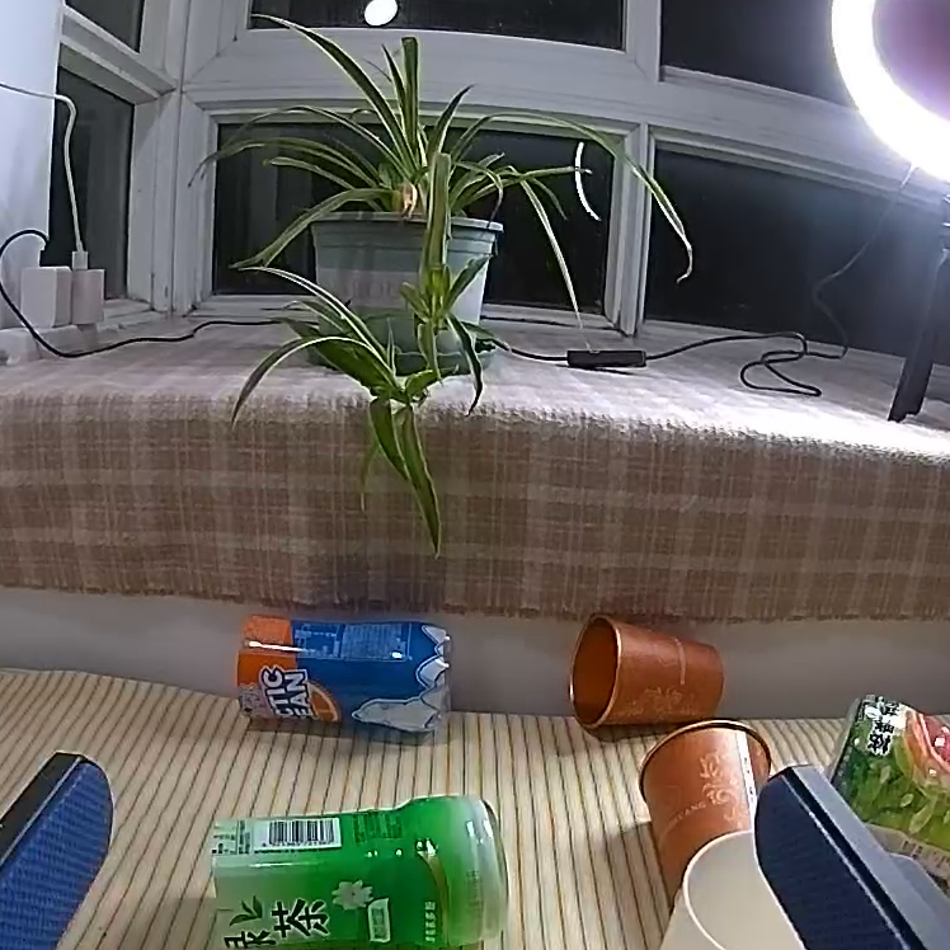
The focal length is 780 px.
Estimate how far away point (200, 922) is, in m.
0.313
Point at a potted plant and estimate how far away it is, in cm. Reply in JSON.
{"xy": [384, 358], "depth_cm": 40.1}
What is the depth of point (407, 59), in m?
0.484
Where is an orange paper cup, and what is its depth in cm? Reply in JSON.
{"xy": [630, 673], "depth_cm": 45.5}
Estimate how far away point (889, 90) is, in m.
0.501
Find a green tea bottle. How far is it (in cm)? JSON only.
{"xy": [412, 874], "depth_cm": 28.6}
